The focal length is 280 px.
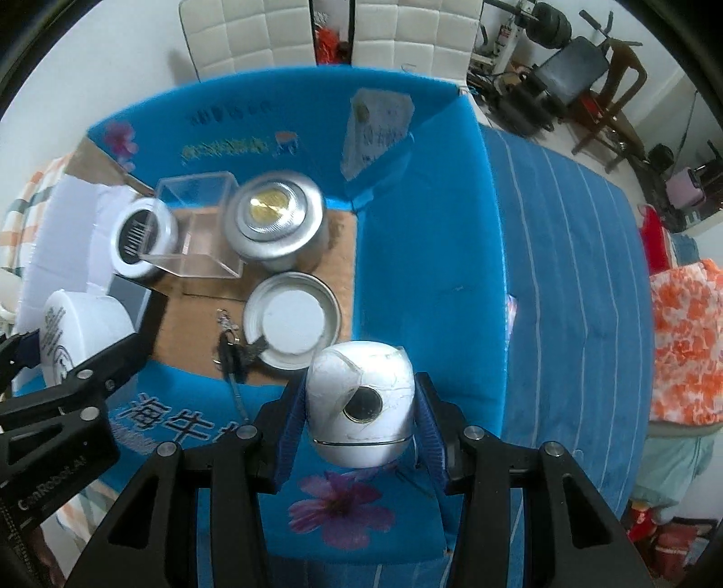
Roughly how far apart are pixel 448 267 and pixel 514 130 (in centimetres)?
155.8

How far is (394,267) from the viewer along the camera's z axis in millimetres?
166

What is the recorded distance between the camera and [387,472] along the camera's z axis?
0.124 metres

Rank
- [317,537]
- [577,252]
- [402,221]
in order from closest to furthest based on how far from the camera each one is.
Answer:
[317,537] → [402,221] → [577,252]

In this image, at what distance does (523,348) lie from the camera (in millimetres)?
203

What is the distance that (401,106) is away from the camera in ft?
0.396

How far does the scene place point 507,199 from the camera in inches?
9.01

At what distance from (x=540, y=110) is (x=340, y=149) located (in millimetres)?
1471

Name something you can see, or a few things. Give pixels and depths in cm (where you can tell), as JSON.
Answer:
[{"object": "shallow silver lid", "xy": [292, 326]}, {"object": "key clip", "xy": [228, 337], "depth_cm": 18.6}]

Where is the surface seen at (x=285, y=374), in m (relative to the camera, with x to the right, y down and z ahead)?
(-0.054, 0.048, 0.184)

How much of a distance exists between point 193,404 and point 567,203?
404 millimetres

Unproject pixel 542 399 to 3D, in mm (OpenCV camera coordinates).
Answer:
(157, 81, 196)

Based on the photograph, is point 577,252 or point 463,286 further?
point 577,252

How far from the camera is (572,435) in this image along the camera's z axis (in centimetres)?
19.0

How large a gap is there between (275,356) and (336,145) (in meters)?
0.130

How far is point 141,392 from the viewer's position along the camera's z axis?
0.496 ft

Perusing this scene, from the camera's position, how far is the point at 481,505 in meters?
0.047

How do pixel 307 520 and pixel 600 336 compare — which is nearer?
pixel 307 520
